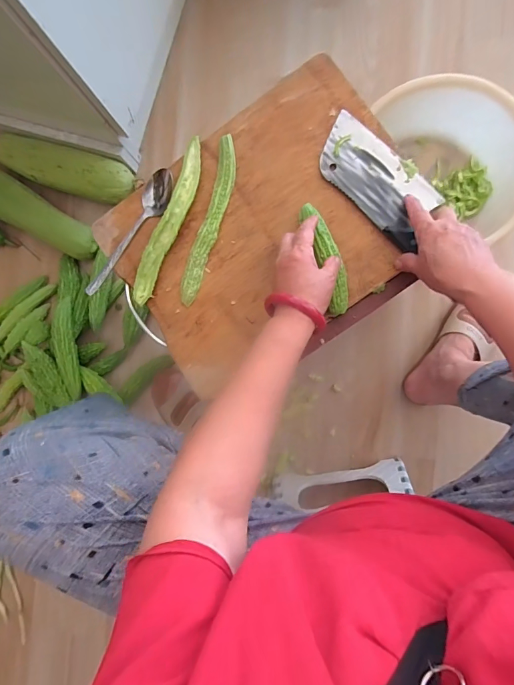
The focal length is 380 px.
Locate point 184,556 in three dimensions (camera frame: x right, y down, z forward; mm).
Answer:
(-49, 145, 260)

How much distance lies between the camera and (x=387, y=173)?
18.86 inches

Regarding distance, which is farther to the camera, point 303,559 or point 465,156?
point 465,156

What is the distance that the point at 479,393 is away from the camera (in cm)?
52.8

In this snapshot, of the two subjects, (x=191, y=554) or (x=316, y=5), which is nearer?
(x=191, y=554)

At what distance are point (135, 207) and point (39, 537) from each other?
0.41 metres

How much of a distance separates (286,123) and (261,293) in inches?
8.90

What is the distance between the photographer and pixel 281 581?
0.24m

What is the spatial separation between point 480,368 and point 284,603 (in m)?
0.45

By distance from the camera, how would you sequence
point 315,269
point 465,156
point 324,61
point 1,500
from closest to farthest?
1. point 1,500
2. point 315,269
3. point 324,61
4. point 465,156

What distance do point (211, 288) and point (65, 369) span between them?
1.204ft

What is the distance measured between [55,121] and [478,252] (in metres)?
0.74

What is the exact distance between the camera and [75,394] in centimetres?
71.7

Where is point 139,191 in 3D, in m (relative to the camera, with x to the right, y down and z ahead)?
(-0.163, -0.208, 0.531)

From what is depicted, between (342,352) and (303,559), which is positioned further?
(342,352)

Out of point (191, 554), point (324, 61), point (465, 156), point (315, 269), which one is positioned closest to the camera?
point (191, 554)

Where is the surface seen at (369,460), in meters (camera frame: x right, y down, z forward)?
(0.208, 0.218, 0.709)

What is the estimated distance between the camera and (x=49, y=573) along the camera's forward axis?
0.34 metres

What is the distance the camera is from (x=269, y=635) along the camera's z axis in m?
0.21

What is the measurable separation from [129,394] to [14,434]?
0.37 meters

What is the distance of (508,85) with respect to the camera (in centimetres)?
68.9

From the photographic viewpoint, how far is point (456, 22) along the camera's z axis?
69.8 cm

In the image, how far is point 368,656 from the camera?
0.21 m
